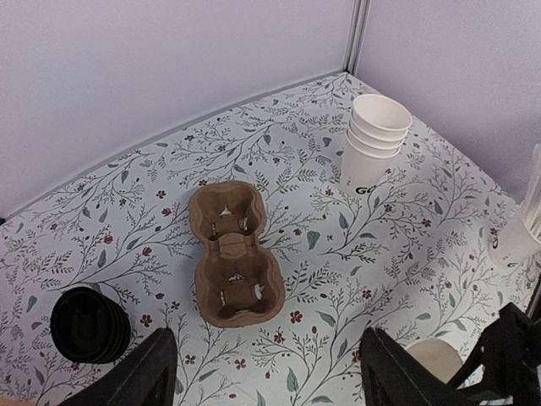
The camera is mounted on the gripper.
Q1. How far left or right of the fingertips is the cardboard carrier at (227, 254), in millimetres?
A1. Should be 52 millimetres to the left.

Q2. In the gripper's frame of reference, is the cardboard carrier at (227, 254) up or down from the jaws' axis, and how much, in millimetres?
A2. You'd move 129 millimetres down.

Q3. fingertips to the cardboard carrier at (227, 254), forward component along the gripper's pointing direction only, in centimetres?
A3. The cardboard carrier at (227, 254): 23.0 centimetres.

